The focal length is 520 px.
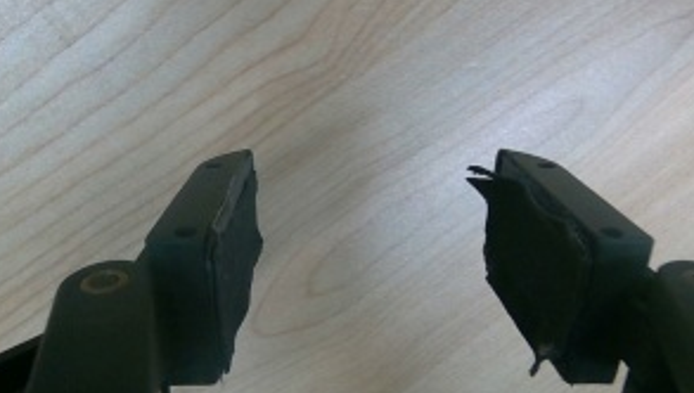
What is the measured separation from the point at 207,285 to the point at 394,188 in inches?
3.57

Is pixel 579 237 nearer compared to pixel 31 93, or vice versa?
pixel 579 237

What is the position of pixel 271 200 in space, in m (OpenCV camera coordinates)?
(-0.023, 0.001, 0.156)

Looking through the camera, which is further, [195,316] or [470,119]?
[470,119]

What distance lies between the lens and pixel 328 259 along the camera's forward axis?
0.16 metres

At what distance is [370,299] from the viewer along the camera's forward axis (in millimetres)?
163

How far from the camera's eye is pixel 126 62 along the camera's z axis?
14.6 centimetres

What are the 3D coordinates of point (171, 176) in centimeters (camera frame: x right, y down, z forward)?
(-5.2, -0.6, 15.1)

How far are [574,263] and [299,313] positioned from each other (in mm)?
99

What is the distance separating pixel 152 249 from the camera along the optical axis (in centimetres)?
7.6

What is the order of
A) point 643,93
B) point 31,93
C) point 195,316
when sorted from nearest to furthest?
point 195,316
point 31,93
point 643,93

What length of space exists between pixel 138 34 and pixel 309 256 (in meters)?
0.08

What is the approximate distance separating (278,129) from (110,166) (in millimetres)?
50

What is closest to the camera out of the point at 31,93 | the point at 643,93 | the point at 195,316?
the point at 195,316

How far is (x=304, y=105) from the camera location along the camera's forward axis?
15.3 centimetres

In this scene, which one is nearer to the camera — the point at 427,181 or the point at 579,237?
the point at 579,237

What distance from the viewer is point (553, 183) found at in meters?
0.10

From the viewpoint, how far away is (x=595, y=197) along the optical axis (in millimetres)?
89

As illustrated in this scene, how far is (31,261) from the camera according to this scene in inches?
5.90

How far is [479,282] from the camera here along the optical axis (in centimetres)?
16.7

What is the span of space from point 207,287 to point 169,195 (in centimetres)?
8.2

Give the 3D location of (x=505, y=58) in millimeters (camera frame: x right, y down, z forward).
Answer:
(48, -42, 158)

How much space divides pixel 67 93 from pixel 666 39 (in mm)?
183
